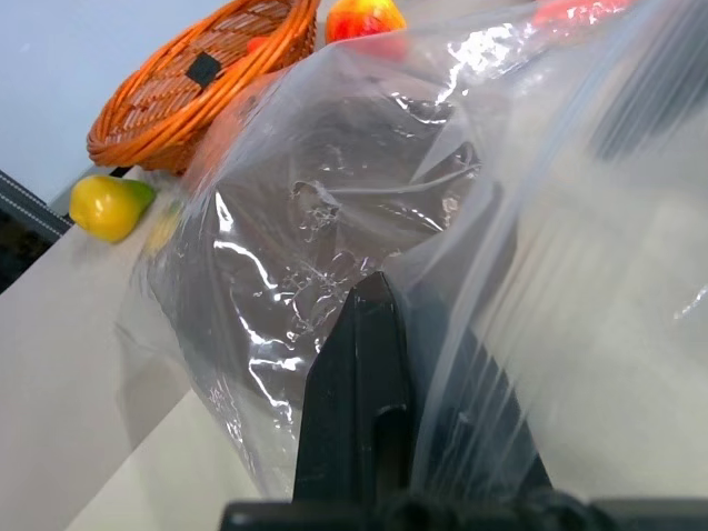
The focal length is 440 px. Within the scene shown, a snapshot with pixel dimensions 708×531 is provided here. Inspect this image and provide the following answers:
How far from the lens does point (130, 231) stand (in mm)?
409

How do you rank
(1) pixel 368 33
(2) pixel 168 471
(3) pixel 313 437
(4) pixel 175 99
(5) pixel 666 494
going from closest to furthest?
(3) pixel 313 437 < (5) pixel 666 494 < (2) pixel 168 471 < (1) pixel 368 33 < (4) pixel 175 99

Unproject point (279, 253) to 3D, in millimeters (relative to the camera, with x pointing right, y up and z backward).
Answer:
(-22, 3, -130)

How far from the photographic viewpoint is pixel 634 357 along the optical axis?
5.70 inches

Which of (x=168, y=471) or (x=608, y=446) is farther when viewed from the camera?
(x=168, y=471)

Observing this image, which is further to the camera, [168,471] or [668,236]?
[168,471]

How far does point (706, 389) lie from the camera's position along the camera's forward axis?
13.3cm

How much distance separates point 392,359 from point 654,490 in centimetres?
10.6

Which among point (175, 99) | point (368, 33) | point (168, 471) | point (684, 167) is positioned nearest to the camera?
point (684, 167)

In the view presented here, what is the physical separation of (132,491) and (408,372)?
221mm

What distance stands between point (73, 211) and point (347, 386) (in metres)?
0.42

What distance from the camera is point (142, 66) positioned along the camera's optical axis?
495 millimetres

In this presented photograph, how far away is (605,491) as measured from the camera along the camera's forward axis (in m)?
0.13

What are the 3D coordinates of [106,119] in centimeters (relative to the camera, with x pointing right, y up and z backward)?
(-25.8, 15.2, -45.2)

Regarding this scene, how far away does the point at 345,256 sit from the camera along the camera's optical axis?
0.12 metres

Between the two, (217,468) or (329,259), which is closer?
(329,259)

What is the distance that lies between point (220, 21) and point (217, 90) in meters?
0.24

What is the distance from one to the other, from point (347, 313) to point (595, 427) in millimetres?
105

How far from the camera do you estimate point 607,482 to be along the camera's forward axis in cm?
12.8

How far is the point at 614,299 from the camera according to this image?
156 mm

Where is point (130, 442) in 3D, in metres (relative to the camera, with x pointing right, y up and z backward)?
(-0.126, -0.101, -0.245)

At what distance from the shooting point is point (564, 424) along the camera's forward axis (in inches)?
5.56

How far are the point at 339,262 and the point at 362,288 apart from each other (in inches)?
1.35
